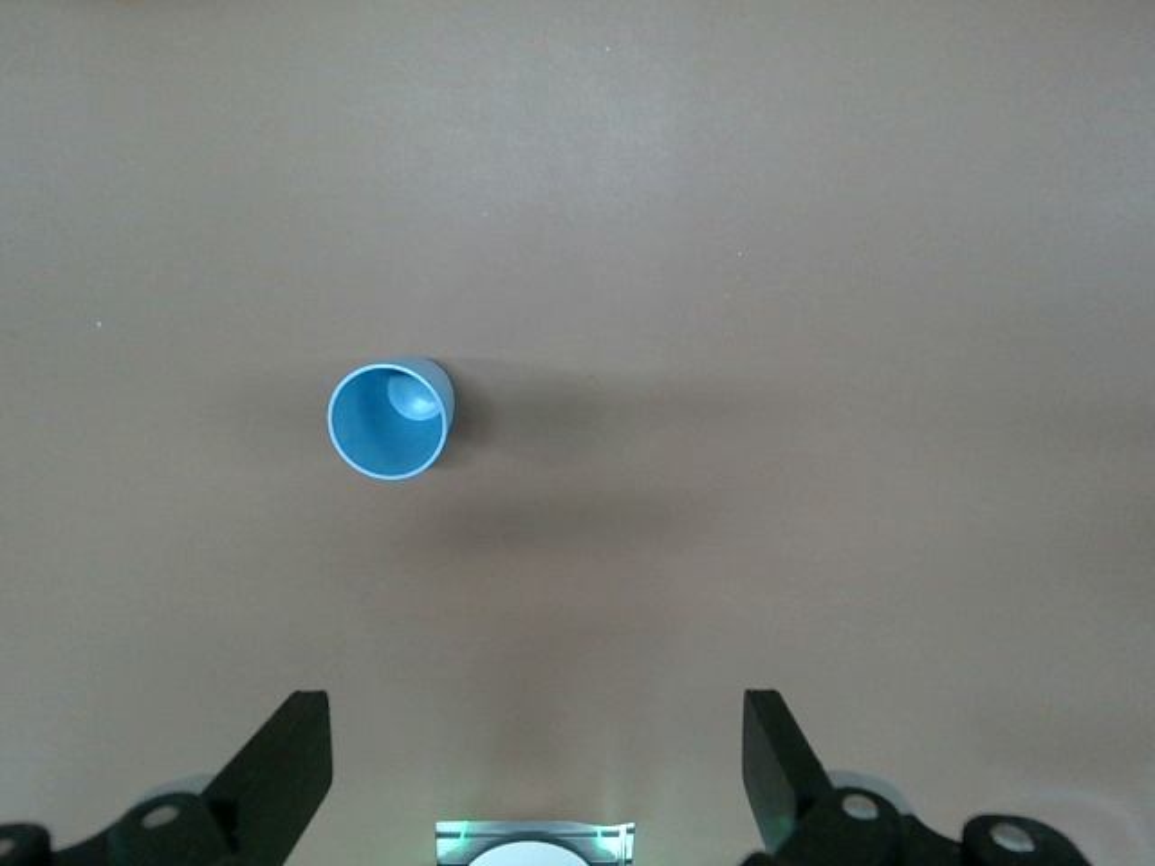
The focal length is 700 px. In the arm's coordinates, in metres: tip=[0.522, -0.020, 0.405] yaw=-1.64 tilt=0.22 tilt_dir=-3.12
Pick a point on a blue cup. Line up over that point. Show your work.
Blue cup: at (390, 410)
Spot straight below the gripper: (558, 365)
Gap right in the picture ≈ -0.131 m
Gap up in the picture ≈ -0.029 m
Picture right, in the arm's axes = (cos(yaw), sin(yaw)) = (cos(-1.64), sin(-1.64)) = (-0.069, -0.998)
Picture up, in the arm's axes = (-sin(yaw), cos(yaw)) = (0.998, -0.069)
Move = gap right × picture right + gap up × picture up = -0.131 × (-0.069, -0.998) + (-0.029) × (0.998, -0.069) = (-0.020, 0.133) m
New position = tip + move = (0.522, -0.020) + (-0.020, 0.133) = (0.502, 0.113) m
Length of the move = √((-0.020)² + 0.133²) = 0.134 m
Lined up already (within 0.02 m)? 0.134 ≥ 0.02, so no
